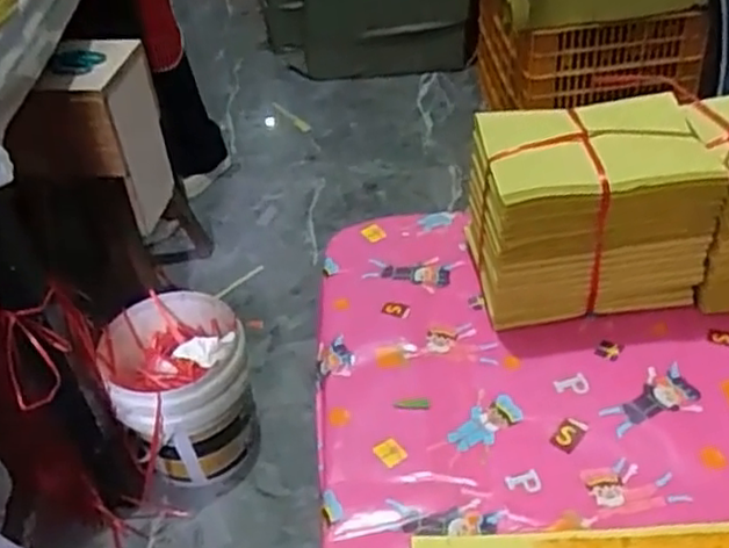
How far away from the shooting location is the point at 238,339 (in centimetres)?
133.6

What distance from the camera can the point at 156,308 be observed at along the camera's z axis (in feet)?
4.65

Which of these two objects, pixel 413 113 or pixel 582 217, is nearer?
pixel 582 217

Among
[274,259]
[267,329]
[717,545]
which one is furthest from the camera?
[274,259]

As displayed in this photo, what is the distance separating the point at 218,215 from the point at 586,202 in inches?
65.49

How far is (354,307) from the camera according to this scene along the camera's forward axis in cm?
66.6

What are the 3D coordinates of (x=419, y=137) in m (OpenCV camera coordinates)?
(0.149, -0.369, 2.148)

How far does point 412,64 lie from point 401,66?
0.04m

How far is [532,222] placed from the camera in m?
0.57

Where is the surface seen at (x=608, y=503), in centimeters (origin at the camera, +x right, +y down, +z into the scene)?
(15.9, 14.9, 51.7)

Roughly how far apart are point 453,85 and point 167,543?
1.45 meters

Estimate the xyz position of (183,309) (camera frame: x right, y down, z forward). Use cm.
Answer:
(-32.8, 6.4, 144.1)

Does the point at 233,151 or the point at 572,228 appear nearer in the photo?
the point at 572,228

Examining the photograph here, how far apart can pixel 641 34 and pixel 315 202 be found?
34.27 inches

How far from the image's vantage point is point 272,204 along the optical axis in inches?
82.80

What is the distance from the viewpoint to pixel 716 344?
23.95 inches

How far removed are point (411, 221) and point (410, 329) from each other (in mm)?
135

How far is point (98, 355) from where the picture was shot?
4.313 feet

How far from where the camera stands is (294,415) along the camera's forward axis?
153.5 centimetres

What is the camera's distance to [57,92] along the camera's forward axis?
130.3cm

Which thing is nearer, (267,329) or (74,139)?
(74,139)

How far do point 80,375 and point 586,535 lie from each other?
3.197 feet

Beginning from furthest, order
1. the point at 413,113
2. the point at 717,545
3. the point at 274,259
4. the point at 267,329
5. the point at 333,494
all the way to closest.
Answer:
the point at 413,113 > the point at 274,259 > the point at 267,329 > the point at 333,494 > the point at 717,545
